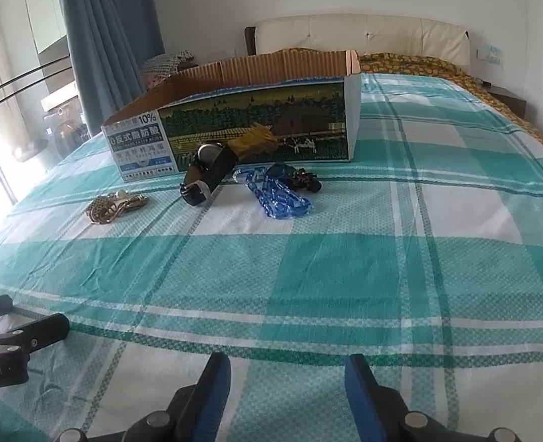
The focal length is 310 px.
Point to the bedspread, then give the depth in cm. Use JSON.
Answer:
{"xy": [392, 282], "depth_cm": 16.4}

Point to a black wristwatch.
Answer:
(205, 174)

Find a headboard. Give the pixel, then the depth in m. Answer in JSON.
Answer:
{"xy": [363, 35], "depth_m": 1.944}

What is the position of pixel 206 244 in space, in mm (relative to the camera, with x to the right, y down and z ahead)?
(-47, 16, 221)

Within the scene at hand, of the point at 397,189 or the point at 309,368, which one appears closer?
the point at 309,368

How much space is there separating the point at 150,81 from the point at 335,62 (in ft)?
7.121

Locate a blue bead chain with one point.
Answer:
(278, 195)

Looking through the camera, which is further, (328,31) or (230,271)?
(328,31)

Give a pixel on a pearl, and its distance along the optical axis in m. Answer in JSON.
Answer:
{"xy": [112, 206], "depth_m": 0.296}

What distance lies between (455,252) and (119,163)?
0.357 m

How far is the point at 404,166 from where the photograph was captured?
0.901 ft

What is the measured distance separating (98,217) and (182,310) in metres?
0.176

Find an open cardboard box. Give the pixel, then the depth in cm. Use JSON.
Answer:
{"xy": [262, 126], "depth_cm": 28.7}

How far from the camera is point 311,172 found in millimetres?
267

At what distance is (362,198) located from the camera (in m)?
0.238

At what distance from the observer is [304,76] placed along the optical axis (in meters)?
0.425

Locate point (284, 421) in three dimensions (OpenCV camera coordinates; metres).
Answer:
(0.005, 0.084, 0.111)

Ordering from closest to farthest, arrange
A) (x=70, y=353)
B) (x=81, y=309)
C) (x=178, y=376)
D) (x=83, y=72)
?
1. (x=178, y=376)
2. (x=70, y=353)
3. (x=81, y=309)
4. (x=83, y=72)

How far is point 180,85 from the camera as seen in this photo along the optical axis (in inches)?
18.11

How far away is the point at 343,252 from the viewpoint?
191mm

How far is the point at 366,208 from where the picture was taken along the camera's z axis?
0.742 ft

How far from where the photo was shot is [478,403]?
0.315 feet

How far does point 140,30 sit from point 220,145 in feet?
8.732
